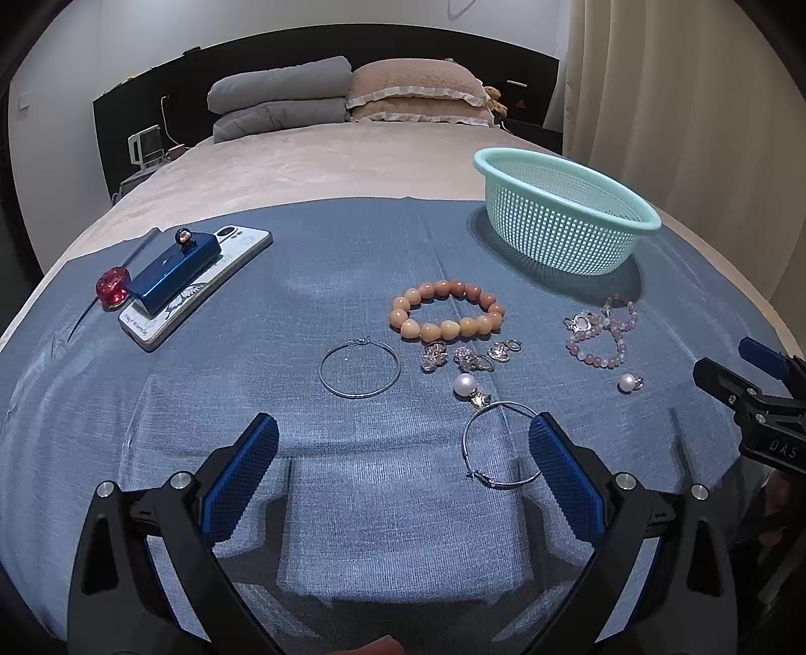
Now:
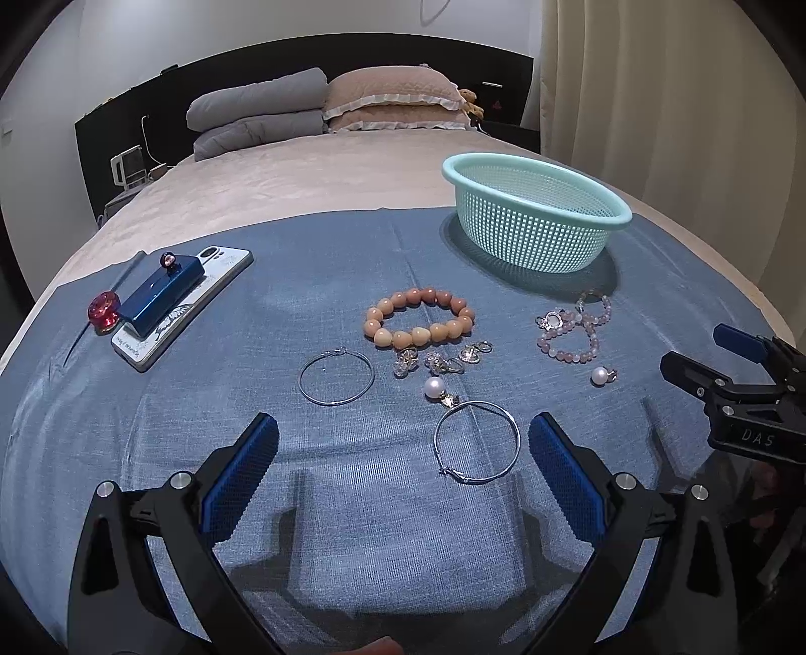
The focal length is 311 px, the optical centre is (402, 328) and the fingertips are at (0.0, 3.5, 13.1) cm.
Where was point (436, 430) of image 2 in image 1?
[465, 430]
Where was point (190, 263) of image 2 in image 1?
[206, 241]
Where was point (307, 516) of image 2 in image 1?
[322, 517]
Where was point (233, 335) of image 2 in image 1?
[250, 317]
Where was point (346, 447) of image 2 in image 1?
[369, 443]
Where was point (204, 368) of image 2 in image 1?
[217, 350]
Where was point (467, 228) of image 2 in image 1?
[495, 223]
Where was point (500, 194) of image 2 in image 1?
[533, 189]
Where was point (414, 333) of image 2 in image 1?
[443, 326]
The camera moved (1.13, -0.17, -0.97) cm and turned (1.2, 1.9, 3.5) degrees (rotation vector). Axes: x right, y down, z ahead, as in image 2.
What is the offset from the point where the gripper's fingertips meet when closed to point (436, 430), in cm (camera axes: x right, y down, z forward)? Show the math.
In image 1: (465, 430)
Lens distortion: small
Corrected for the turn = (465, 430) rotated by (-1.2, -1.9, -3.5) degrees = (461, 433)
Disparity in x = 461 - 436 = 25 px
Pixels from centre = 461 - 402 = 59 px
Depth = (focal length * move right - pixels from centre * move ahead) / disparity = (311 * 1.13 - 59 * (-0.97)) / 25 = (351.43 - (-57.23)) / 25 = 408.66 / 25 = 16.3 cm
Right of the camera ~ 1.9 cm
Down from the camera ~ 5.5 cm
Offset = (right, down, depth) - fingertips = (1.9, 5.5, 16.3) - (0.0, 3.5, 13.1) = (1.9, 2.0, 3.2) cm
Between the fingers? no
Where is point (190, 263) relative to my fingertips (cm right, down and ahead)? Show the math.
In image 1: (206, 241)
Lens distortion: too large to triangulate
Depth by eye ~ 23.1 cm
Right of the camera ~ -19.3 cm
Down from the camera ~ -5.9 cm
Offset = (right, down, depth) - fingertips = (-19.3, -5.9, 23.1) - (0.0, 3.5, 13.1) = (-19.3, -9.4, 10.0) cm
Between the fingers? no
